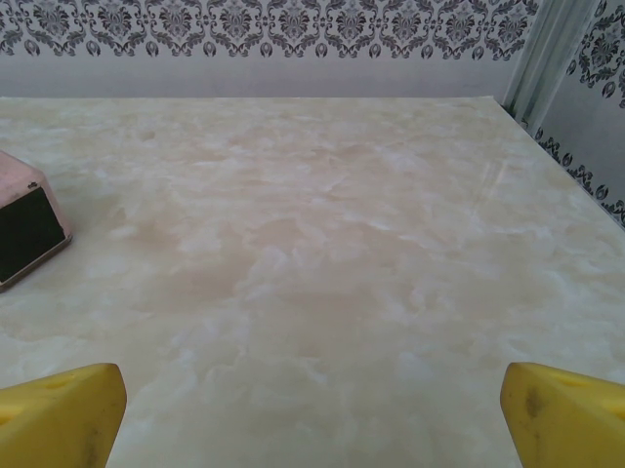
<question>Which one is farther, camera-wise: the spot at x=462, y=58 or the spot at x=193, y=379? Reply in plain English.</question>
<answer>It's the spot at x=462, y=58.</answer>
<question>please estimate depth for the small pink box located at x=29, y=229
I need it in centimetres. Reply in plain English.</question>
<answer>That's 21cm.</answer>
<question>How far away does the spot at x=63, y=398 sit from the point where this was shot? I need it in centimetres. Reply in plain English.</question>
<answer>Maybe 7cm.</answer>
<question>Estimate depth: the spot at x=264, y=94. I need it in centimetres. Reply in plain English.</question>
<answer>Maybe 44cm.</answer>
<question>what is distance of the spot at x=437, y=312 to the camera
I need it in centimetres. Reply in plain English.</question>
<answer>Somewhere near 22cm.</answer>
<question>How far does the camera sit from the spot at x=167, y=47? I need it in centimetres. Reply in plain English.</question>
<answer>Approximately 40cm.</answer>
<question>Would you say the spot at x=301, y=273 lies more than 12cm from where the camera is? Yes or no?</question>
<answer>Yes.</answer>
